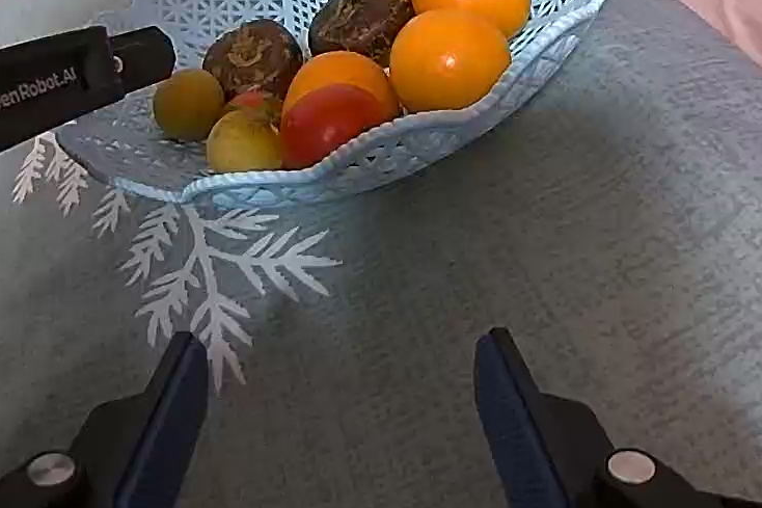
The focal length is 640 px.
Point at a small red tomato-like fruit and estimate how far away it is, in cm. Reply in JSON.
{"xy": [332, 116], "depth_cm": 17.2}
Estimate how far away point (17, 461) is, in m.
0.172
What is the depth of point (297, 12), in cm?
29.0
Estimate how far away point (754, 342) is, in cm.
11.2
